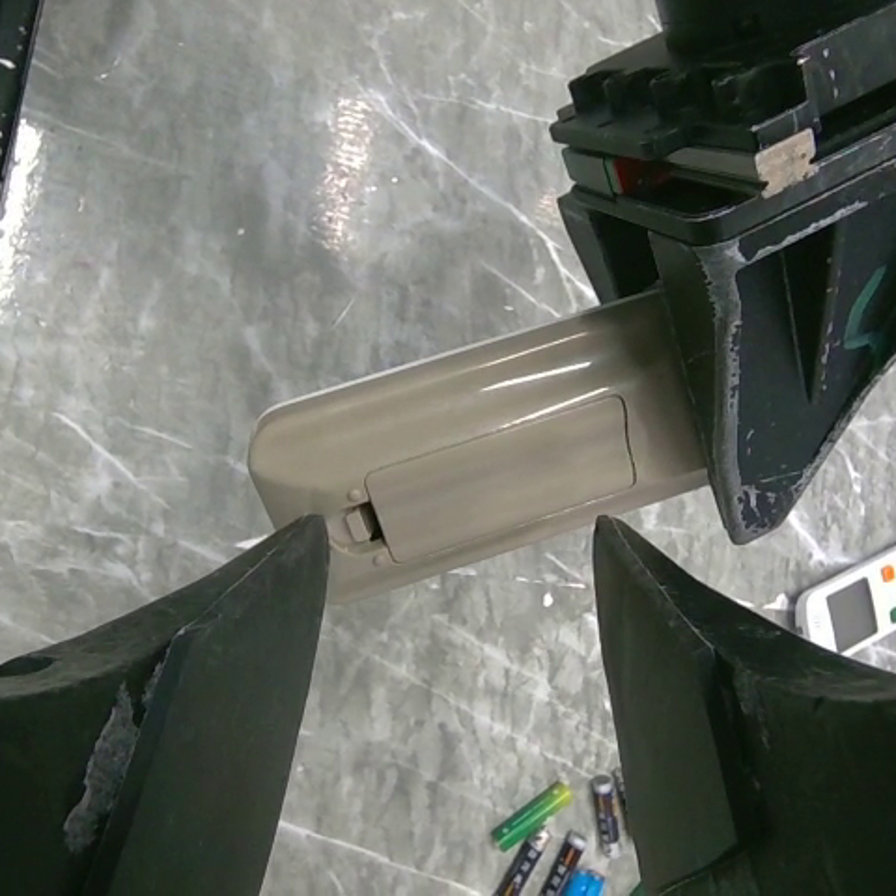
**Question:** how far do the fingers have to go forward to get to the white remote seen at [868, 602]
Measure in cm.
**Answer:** 12.7 cm

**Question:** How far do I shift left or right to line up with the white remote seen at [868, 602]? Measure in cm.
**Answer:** right by 23.4 cm

